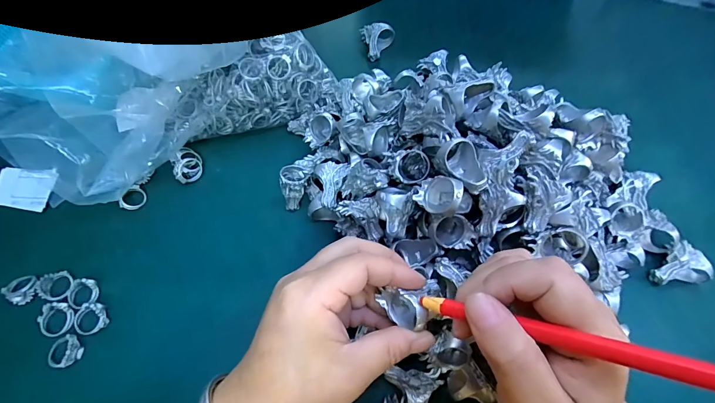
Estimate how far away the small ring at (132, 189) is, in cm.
30.7
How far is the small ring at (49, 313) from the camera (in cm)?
26.0
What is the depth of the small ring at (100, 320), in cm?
26.3
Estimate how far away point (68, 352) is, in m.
0.251
